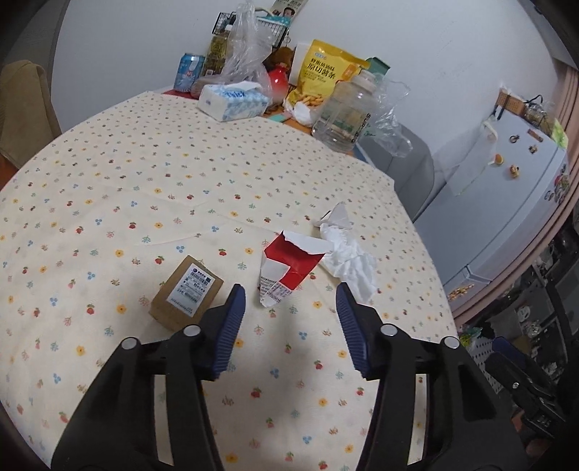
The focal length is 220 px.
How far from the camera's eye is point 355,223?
324 millimetres

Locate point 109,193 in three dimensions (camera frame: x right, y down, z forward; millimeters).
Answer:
(-189, -41, 175)

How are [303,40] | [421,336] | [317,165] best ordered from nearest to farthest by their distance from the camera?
1. [421,336]
2. [317,165]
3. [303,40]

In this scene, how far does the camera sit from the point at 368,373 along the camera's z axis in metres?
0.064

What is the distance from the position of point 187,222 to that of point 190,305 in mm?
101

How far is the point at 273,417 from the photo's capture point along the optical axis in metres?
0.112

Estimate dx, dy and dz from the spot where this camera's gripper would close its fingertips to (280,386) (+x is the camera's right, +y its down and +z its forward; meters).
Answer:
(-0.006, 0.075, 0.001)

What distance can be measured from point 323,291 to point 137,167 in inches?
10.09

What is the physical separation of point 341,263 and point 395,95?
0.571 metres

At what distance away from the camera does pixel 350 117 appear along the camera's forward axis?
476mm

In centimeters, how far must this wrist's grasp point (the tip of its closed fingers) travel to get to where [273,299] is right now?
4.0

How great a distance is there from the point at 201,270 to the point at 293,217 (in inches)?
5.90

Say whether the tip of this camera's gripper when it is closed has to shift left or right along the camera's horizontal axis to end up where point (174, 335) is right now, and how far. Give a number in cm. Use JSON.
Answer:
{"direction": "left", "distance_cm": 4.4}

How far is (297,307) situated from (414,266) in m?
0.234

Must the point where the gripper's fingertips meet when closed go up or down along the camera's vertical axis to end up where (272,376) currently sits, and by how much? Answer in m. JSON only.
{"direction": "down", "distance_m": 0.068}

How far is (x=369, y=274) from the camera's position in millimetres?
196

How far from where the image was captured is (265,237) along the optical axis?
227 millimetres

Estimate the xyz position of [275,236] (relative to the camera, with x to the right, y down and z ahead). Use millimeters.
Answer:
(-14, 4, 231)

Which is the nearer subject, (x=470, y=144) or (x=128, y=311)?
(x=128, y=311)

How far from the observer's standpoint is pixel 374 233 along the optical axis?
327 millimetres

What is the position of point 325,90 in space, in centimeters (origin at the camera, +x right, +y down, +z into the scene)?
(12.1, -46.9, 62.1)

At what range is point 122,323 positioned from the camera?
113mm

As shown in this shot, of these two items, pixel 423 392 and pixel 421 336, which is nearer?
pixel 423 392

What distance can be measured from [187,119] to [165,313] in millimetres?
377

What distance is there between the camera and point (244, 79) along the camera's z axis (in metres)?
0.492

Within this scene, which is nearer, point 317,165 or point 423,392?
point 423,392

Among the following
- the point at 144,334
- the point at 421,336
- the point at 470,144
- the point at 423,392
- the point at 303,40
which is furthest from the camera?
the point at 470,144
